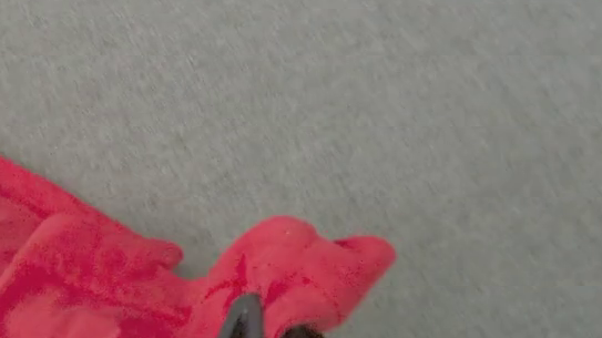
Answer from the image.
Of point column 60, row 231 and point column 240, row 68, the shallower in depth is point column 60, row 231.
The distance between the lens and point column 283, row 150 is 19 centimetres.
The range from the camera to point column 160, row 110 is 20 centimetres.
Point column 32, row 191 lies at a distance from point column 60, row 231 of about 4 centimetres.
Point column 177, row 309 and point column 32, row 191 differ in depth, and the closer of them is point column 177, row 309.
